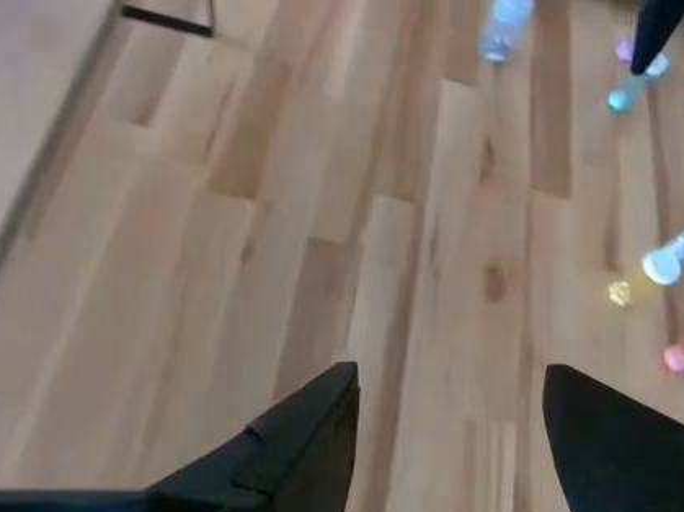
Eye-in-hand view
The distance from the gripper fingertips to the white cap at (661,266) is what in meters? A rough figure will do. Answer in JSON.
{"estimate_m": 0.34}
